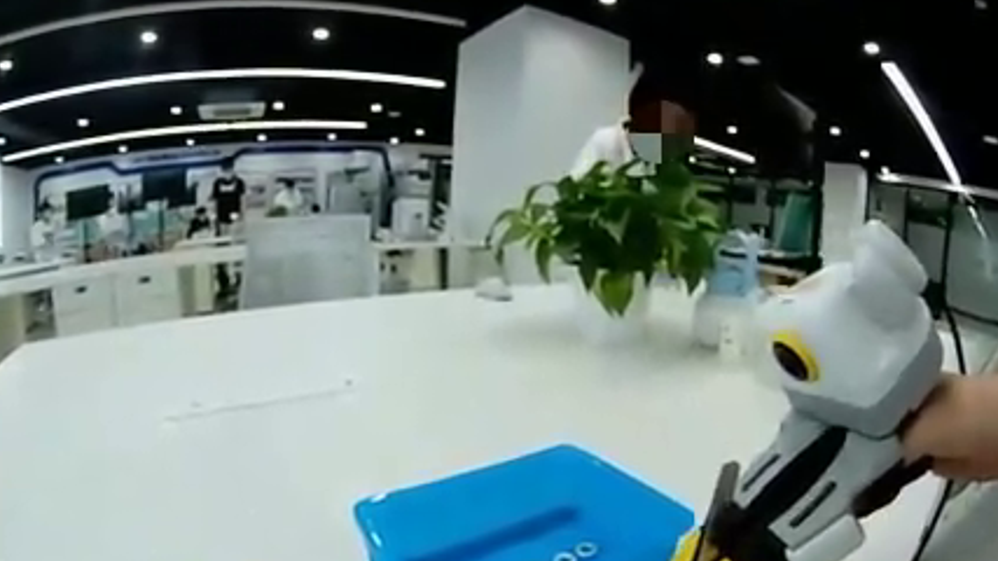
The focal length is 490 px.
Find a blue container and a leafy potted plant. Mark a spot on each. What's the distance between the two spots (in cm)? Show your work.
Blue container: at (506, 559), depth ≈ 30.2 cm
Leafy potted plant: at (632, 220), depth ≈ 72.0 cm
Offset across the image ≈ 38.0 cm
Depth offset = 72.0 - 30.2 = 41.8 cm
Distance = √(offset across the image² + depth offset²) = √(38.0² + 41.8²) = 56.5 cm
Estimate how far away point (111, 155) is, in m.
3.734
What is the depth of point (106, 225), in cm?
366.2
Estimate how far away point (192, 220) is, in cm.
419.4
